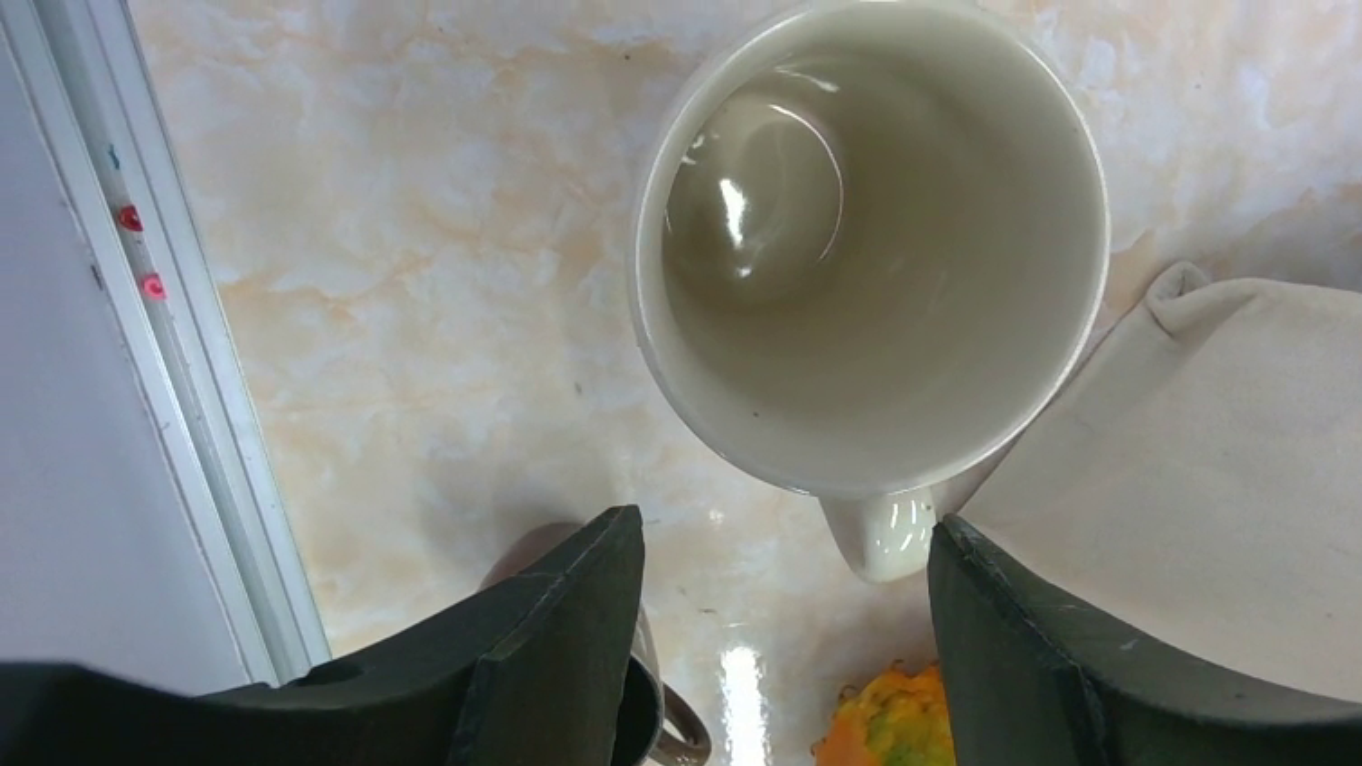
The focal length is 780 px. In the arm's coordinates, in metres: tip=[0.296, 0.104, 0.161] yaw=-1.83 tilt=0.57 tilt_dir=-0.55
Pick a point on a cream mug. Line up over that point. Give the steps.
Cream mug: at (869, 252)
Spot straight below the gripper: (707, 359)
Offset right in the image ≈ 0.050 m
Offset up in the image ≈ 0.041 m
Image right, in the arm's axes = (cos(yaw), sin(yaw)) = (cos(-1.83), sin(-1.83)) = (-0.256, -0.967)
Image up, in the arm's axes = (-sin(yaw), cos(yaw)) = (0.967, -0.256)
Move = offset right × image right + offset up × image up = 0.050 × (-0.256, -0.967) + 0.041 × (0.967, -0.256) = (0.027, -0.059) m
Target = tip + move = (0.296, 0.104) + (0.027, -0.059) = (0.323, 0.045) m
Distance to move = √(0.027² + (-0.059)²) = 0.065 m
Lined up before the move (within 0.02 m)? 0.065 ≥ 0.02, so no
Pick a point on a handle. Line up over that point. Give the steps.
Handle: at (683, 750)
Spot straight below the gripper: (707, 359)
Offset right in the image ≈ -0.018 m
Offset up in the image ≈ -0.115 m
Image right, in the arm's axes = (cos(yaw), sin(yaw)) = (cos(-1.83), sin(-1.83)) = (-0.256, -0.967)
Image up, in the arm's axes = (-sin(yaw), cos(yaw)) = (0.967, -0.256)
Move = offset right × image right + offset up × image up = -0.018 × (-0.256, -0.967) + (-0.115) × (0.967, -0.256) = (-0.107, 0.047) m
Target = tip + move = (0.296, 0.104) + (-0.107, 0.047) = (0.189, 0.151) m
Distance to move = √((-0.107)² + 0.047²) = 0.117 m
Lined up before the move (within 0.02 m)? 0.117 ≥ 0.02, so no
